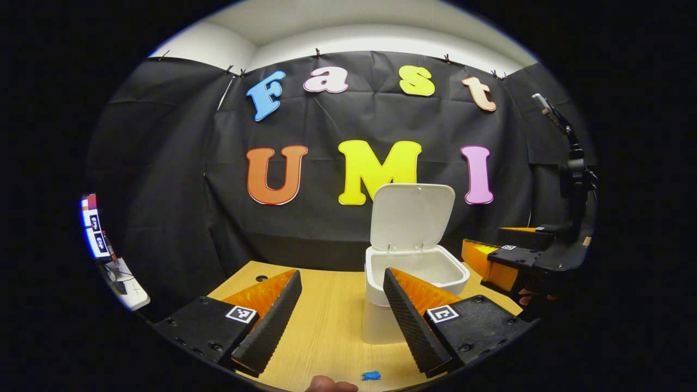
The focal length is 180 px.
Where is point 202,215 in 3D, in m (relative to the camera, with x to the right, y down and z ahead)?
(-0.764, 0.100, 0.684)

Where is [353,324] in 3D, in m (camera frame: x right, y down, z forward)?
(0.018, 0.402, 0.371)

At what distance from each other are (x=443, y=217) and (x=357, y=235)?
39.6 cm

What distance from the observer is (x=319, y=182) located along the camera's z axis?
698mm

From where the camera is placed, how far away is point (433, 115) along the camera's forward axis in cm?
64.7

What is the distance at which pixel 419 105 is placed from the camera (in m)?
0.65

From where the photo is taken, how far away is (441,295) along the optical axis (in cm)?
8.7

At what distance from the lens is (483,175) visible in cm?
58.9

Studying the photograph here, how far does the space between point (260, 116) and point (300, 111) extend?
0.23 metres

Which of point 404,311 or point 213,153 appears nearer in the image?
point 404,311

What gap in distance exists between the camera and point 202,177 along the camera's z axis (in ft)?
2.25

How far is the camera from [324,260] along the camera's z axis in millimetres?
709

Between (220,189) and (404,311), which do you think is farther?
(220,189)

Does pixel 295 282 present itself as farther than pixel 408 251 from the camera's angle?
No

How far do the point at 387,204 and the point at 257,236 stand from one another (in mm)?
643

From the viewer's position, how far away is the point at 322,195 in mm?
697

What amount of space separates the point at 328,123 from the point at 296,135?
15.5cm

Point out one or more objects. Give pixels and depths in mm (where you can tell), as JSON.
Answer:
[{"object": "screen", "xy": [93, 226]}, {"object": "white desktop bin", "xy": [420, 273], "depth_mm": 379}, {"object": "wooden table", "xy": [326, 326], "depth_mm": 359}, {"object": "small blue scrap", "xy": [371, 376]}]
